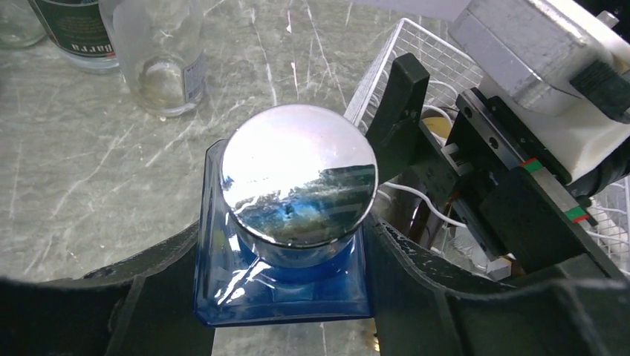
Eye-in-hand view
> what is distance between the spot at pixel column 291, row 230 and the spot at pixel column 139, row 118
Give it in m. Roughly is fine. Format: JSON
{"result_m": 0.39}
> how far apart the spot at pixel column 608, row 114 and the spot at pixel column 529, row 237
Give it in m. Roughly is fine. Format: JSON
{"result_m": 0.07}
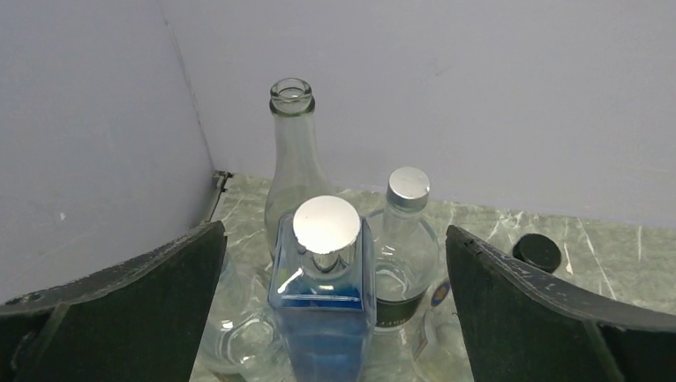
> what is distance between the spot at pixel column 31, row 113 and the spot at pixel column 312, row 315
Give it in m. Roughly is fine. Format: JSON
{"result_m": 0.25}
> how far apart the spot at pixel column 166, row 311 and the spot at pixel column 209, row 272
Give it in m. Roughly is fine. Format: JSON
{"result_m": 0.03}
